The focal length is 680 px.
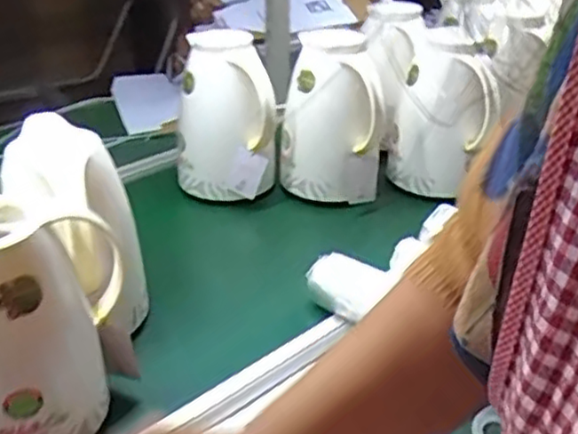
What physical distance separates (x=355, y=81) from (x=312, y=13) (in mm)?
552

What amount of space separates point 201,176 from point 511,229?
33.47 inches

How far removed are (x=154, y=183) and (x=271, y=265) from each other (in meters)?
0.275

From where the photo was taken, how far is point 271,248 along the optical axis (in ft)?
3.309

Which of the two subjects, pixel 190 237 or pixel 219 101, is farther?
pixel 219 101

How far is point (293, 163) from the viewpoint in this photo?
110.8 cm

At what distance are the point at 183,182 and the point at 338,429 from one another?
76.0 centimetres

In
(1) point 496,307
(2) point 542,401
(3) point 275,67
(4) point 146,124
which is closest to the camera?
(2) point 542,401

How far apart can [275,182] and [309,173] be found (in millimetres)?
70

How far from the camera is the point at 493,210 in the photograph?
39.1cm

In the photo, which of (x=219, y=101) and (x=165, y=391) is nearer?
(x=165, y=391)

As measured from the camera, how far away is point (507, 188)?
366mm

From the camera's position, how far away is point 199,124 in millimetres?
1102

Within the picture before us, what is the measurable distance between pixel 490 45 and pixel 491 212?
843mm

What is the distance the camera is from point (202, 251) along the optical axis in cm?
95.1

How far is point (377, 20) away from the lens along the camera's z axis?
1.187 metres

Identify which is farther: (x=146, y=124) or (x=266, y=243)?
(x=146, y=124)

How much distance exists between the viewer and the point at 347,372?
424 millimetres

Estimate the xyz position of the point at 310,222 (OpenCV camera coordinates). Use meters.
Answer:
(0.033, 0.009, 1.075)

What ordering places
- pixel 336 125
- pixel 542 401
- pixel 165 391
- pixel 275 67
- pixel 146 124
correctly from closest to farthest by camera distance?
pixel 542 401
pixel 165 391
pixel 336 125
pixel 275 67
pixel 146 124

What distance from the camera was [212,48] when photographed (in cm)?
106.8

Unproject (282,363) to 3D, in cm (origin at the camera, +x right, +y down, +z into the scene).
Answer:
(-0.7, 16.6, 77.5)

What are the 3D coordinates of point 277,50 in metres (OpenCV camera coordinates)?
(-0.024, -0.344, 1.414)
